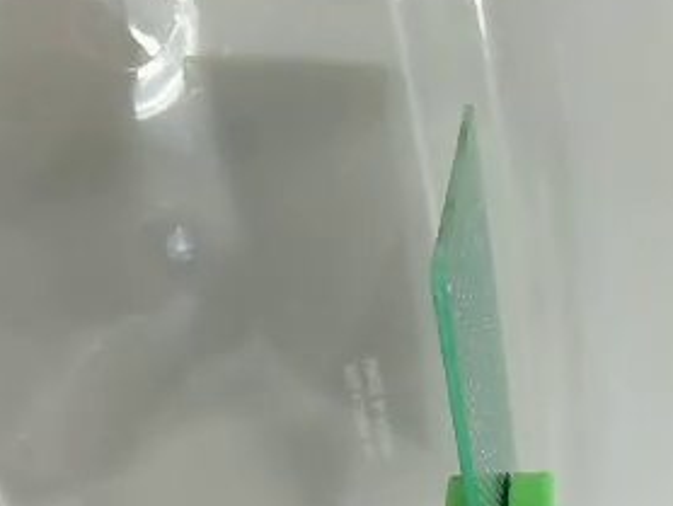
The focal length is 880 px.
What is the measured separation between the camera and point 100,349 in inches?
7.38

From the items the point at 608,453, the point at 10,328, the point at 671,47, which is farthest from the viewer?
the point at 608,453

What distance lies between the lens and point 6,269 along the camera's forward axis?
0.575 feet

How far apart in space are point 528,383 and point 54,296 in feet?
0.399

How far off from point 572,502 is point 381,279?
9.7cm

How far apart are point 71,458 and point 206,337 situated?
4.3 centimetres

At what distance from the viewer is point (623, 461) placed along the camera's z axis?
0.730 feet

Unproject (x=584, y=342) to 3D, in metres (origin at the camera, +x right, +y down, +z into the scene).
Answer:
(0.064, 0.023, 0.220)

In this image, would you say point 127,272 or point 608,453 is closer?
point 127,272

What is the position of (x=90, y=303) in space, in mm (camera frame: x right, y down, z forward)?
(-53, 11, 184)

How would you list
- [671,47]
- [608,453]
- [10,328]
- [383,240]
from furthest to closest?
[608,453] → [383,240] → [10,328] → [671,47]

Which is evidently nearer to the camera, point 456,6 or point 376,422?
point 456,6

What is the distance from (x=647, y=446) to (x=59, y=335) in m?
0.144

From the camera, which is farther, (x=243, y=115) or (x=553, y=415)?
(x=553, y=415)

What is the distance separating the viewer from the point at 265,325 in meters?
0.198

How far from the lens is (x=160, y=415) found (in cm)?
19.7

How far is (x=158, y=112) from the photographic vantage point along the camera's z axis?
17.6 cm

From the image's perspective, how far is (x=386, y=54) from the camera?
0.187m

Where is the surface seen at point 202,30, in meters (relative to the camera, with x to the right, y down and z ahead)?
(-0.028, -0.045, 0.174)

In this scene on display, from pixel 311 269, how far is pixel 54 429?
2.71 inches

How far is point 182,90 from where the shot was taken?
0.176 meters

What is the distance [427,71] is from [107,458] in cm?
11.4

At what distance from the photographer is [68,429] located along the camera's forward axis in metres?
0.191
